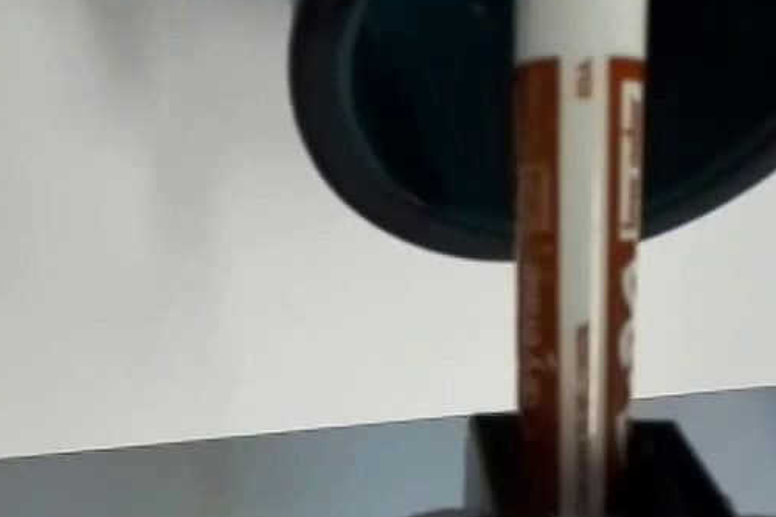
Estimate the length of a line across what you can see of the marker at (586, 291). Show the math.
Physical size ≈ 1.6 cm
Opposite edges: (518, 290), (634, 292)
Size in pixels = √((634 - 518)² + (292 - 290)²) = 116 px
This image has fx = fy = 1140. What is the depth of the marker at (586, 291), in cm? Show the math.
Distance from the camera = focal length × physical size / size in pixels = 1140 × 1.6 / 116 = 15.7 cm
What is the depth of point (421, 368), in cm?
39.9
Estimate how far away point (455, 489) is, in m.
1.180
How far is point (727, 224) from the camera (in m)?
0.364
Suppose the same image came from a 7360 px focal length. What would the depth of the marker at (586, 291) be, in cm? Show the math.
Distance from the camera = focal length × physical size / size in pixels = 7360 × 1.6 / 116 = 101.5 cm
